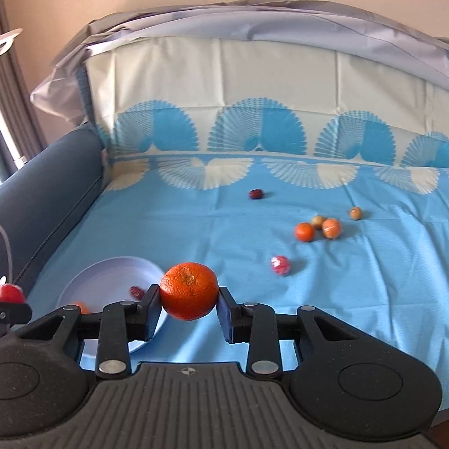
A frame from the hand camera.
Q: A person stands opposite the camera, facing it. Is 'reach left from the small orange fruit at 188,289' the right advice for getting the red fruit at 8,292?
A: no
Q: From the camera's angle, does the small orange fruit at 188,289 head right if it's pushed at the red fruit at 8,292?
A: no
